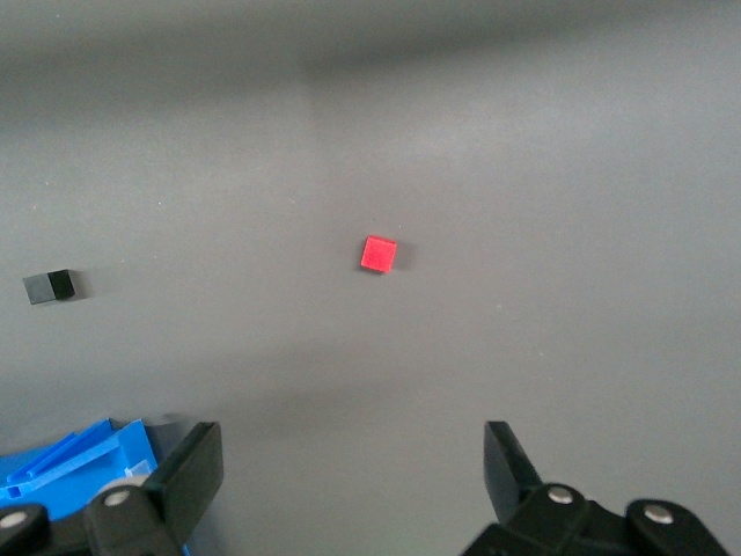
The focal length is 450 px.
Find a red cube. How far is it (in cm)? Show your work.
Location: (380, 254)
Edge pixels: (374, 272), (382, 237)
Size in the image = √((382 - 374)² + (272 - 237)²) = 36 px
True size ≈ 4.4 cm
Distance = focal length × true size / size in the image = 450 × 4.4 / 36 = 55.0 cm
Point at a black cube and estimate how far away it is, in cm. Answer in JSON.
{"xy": [48, 285], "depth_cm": 58.2}
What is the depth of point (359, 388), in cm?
60.4
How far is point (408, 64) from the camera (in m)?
0.536
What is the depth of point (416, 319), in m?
0.586
